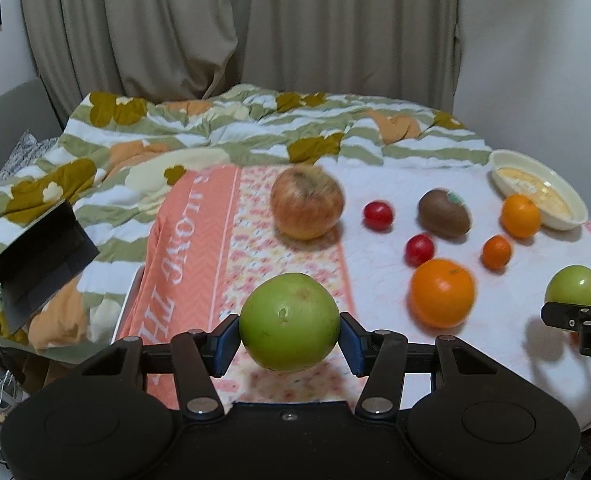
- farther of the reddish apple at <307, 202> and the green apple at <289, 323>: the reddish apple
- farther of the point at <52, 361> and the kiwi at <444, 213>: the point at <52, 361>
- farther of the floral cloth at <251, 231> and the point at <147, 58>: the point at <147, 58>
- farther of the point at <225, 144> and the point at <353, 43>: the point at <353, 43>
- farther of the point at <501, 223> and the point at <288, 150>: the point at <288, 150>
- camera-to-point at <507, 75> distance: 33.7 in
